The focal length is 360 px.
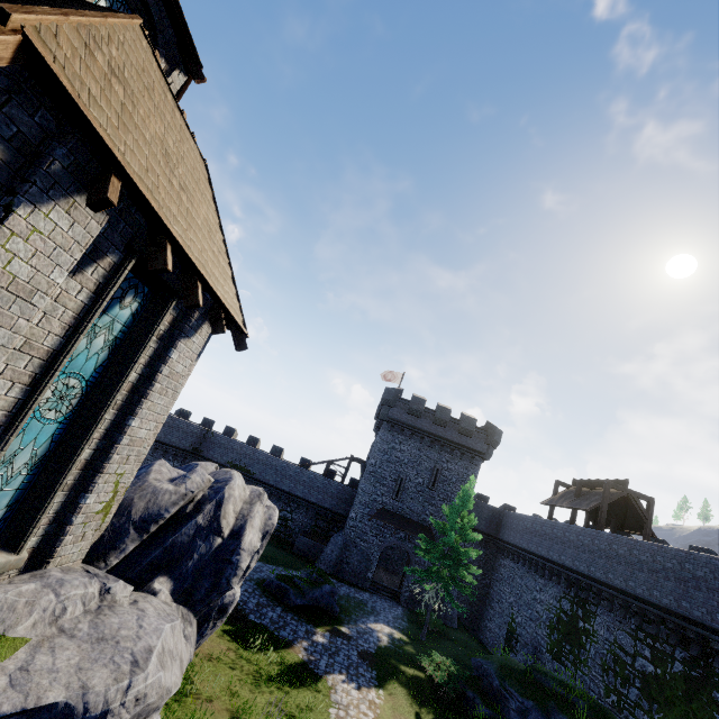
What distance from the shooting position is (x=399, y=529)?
3188 cm

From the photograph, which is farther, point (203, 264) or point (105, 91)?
point (203, 264)

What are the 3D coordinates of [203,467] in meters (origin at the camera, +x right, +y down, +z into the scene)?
(-5.11, 3.56, 11.80)

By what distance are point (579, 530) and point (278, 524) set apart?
25603 millimetres

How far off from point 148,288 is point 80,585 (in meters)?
5.16

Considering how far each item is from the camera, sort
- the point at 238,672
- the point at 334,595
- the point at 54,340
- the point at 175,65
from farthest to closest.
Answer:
1. the point at 334,595
2. the point at 238,672
3. the point at 175,65
4. the point at 54,340

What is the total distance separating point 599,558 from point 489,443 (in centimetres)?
1374

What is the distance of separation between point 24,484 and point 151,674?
11.3 ft

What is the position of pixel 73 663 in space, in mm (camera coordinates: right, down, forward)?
(-3908, 4154, 4914)

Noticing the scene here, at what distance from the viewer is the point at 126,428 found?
6844mm

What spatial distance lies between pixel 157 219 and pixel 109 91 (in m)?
1.53

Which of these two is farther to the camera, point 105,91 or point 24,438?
point 24,438

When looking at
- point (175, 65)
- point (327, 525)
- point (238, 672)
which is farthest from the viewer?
point (327, 525)

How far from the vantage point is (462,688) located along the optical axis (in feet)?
54.9

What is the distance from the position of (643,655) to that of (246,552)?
1917cm

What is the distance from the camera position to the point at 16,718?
4.15 metres

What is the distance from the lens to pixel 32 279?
13.8ft

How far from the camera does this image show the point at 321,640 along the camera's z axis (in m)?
17.5

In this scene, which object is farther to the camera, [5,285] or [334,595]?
[334,595]

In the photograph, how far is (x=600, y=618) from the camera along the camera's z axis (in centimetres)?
1941

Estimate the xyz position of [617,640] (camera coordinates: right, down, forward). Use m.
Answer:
(12.84, 14.02, 17.91)

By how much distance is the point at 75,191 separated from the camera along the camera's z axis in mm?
4316

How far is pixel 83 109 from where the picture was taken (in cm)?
376
